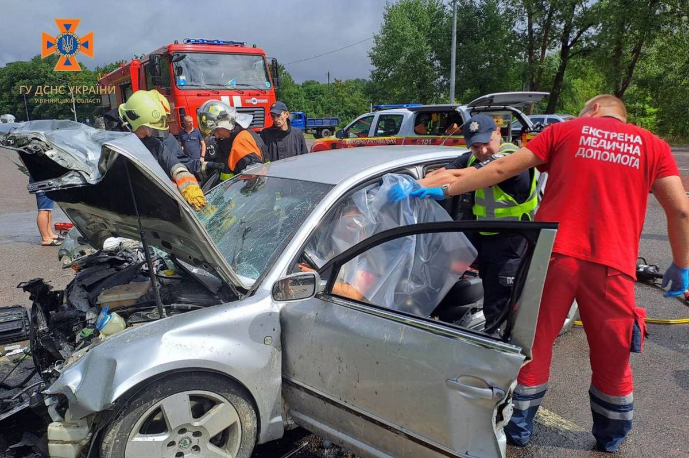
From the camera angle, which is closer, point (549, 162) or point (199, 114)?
point (549, 162)

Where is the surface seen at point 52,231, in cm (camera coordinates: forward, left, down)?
(721, 446, 4)

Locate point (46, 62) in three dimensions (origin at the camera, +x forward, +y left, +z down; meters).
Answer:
(70.25, 44.32, -24.79)

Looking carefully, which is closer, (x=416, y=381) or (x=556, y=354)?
(x=416, y=381)

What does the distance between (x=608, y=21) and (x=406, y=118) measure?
15.2m

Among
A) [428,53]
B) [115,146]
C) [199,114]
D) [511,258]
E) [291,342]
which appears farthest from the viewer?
[428,53]

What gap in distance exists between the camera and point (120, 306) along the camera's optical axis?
250cm

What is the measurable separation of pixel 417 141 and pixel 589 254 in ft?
25.8

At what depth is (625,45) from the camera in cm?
1997

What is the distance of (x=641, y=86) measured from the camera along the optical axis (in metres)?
22.3

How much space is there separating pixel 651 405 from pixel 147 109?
3909 millimetres

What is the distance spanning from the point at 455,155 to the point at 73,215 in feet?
8.27

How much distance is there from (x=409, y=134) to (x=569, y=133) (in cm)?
781

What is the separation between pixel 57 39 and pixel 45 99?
4020cm

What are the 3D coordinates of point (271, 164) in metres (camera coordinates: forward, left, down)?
(3.29, 0.51, -0.45)

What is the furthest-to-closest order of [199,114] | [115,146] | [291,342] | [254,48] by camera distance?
[254,48]
[199,114]
[291,342]
[115,146]

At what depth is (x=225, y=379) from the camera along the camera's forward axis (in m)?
2.09

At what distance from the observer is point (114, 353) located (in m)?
1.93

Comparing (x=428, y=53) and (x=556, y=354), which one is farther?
(x=428, y=53)

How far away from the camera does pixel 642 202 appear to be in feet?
7.43

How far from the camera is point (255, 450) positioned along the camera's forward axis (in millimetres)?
2551

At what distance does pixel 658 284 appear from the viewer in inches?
189

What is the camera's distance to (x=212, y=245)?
2.11 meters
